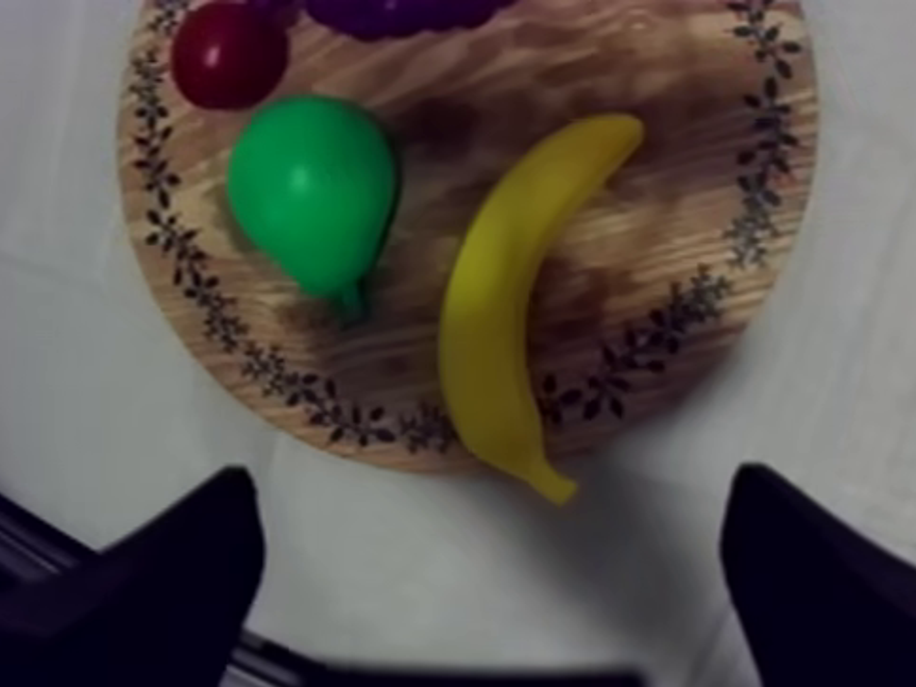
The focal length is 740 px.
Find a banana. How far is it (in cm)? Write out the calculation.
Location: (559, 174)
Opposite edges: (495, 466), (560, 130)
Size in pixels = √((560 − 495)² + (466 − 130)²) = 342 px
Actual size ≈ 12.6 cm
Distance from the camera = focal length × actual size / size in pixels = 740 × 12.6 / 342 = 27.3 cm
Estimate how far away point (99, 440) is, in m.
0.334
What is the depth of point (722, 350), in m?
0.279
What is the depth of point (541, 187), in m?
0.254
